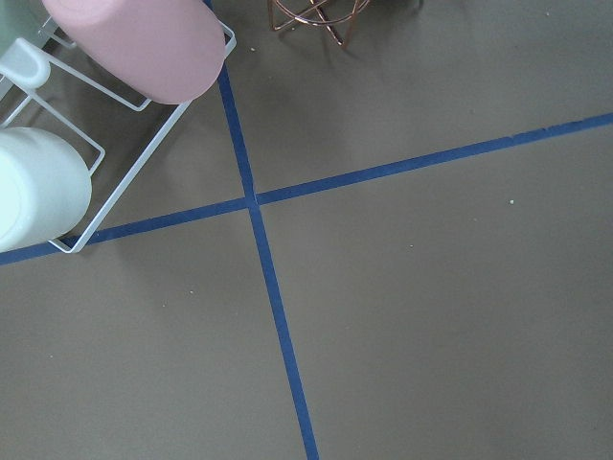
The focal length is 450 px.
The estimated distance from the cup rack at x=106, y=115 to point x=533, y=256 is 38.6 cm.
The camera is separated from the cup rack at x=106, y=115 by 37.5 cm.
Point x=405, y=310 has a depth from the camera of 38.5 cm.
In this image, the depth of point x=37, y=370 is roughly 36.9 cm.
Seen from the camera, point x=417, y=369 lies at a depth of 38.5 cm.
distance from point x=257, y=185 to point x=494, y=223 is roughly 21.0 cm
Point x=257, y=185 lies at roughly 38.1 cm from the camera.
